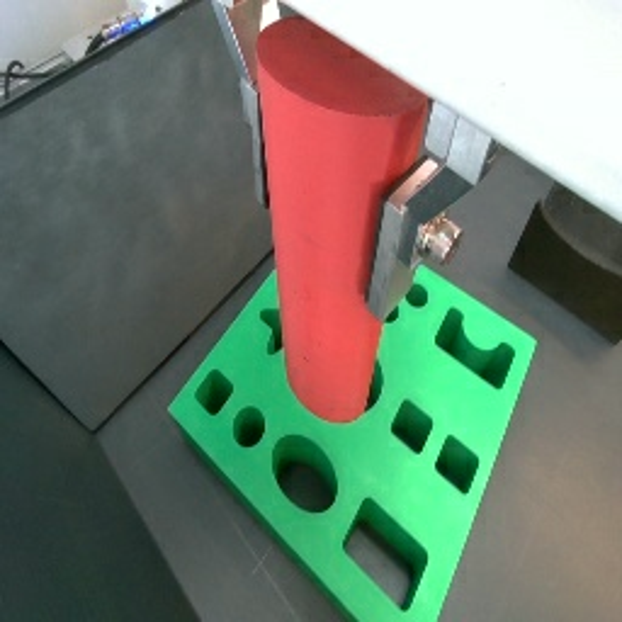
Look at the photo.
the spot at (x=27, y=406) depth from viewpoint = 30.1 cm
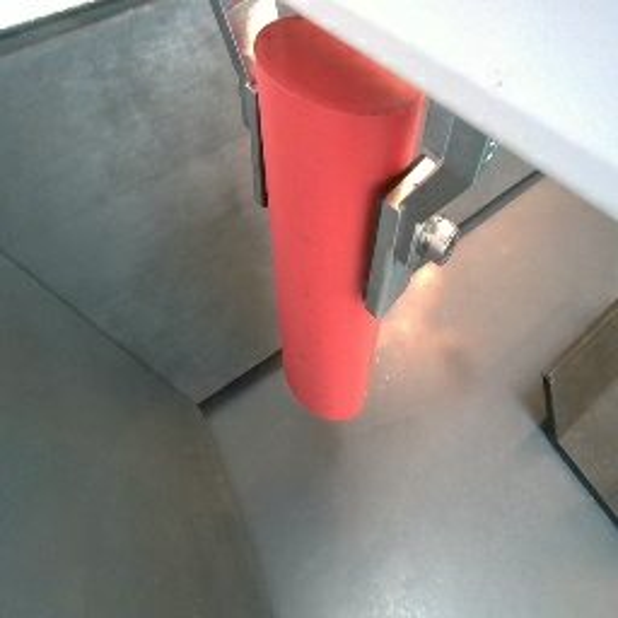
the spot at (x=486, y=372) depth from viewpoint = 29.0 cm
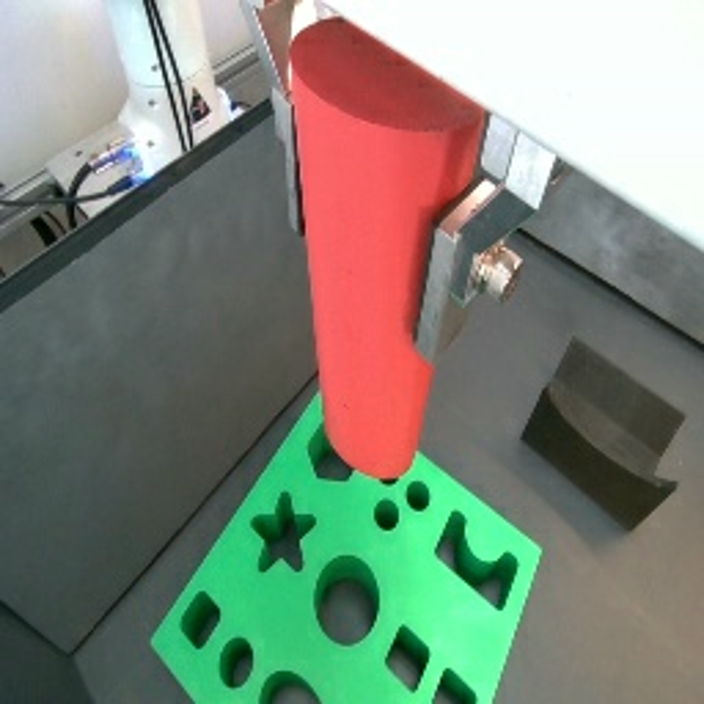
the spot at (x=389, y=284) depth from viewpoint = 13.7 cm
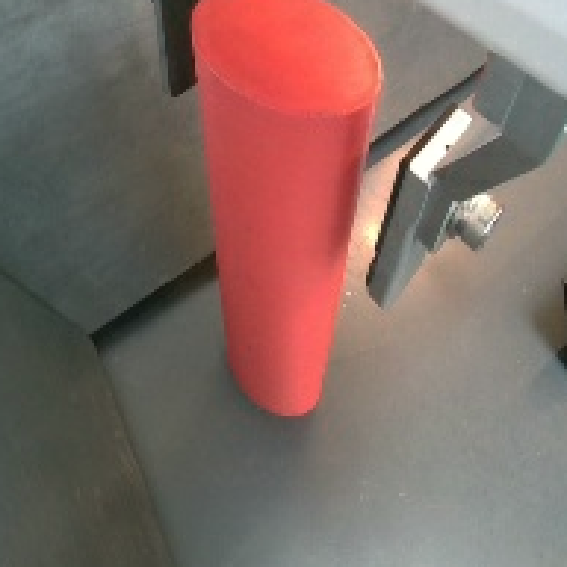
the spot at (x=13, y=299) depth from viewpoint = 20.9 cm
